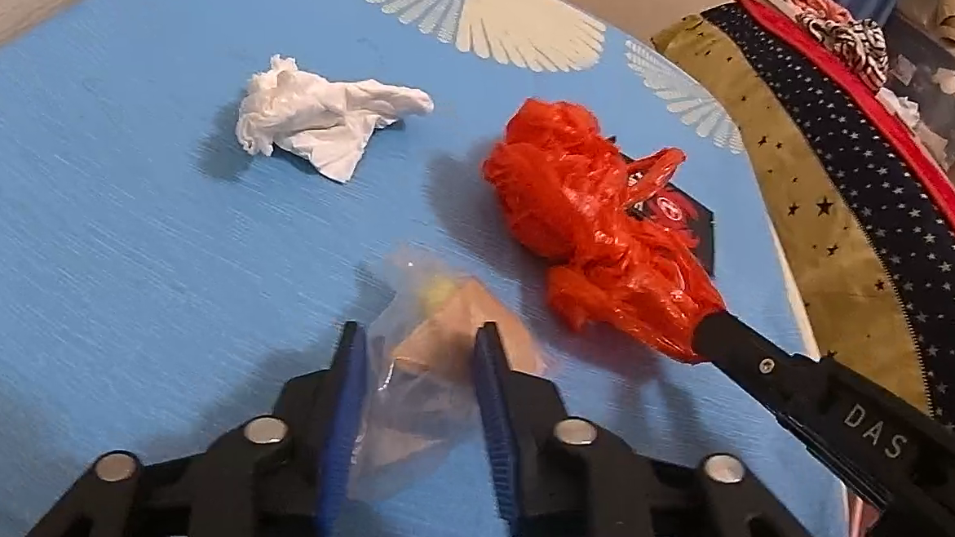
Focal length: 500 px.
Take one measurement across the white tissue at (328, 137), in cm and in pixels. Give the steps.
Actual span ≈ 3.6 cm
Endpoints: (320, 172), (342, 82)
Apparent span = sqrt((342 - 320)^2 + (172 - 82)^2) = 93 px
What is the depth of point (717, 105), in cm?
41.1
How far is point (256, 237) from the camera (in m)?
0.16
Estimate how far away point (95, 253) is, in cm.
13.4
